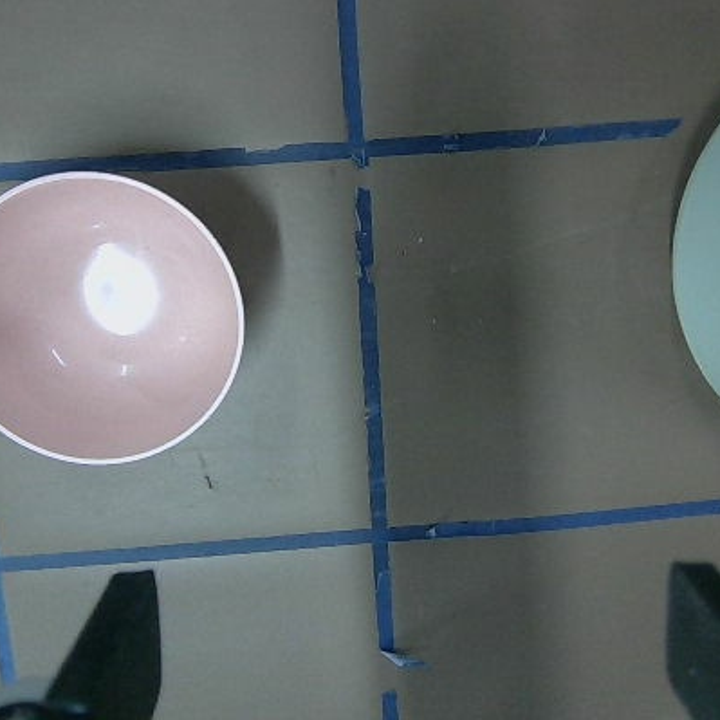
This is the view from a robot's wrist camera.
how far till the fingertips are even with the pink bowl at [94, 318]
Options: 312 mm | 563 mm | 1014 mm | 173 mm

312 mm

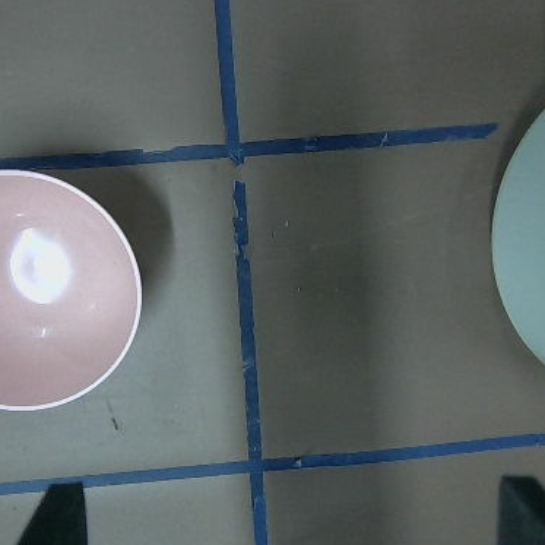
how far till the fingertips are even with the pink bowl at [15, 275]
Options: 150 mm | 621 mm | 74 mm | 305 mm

305 mm

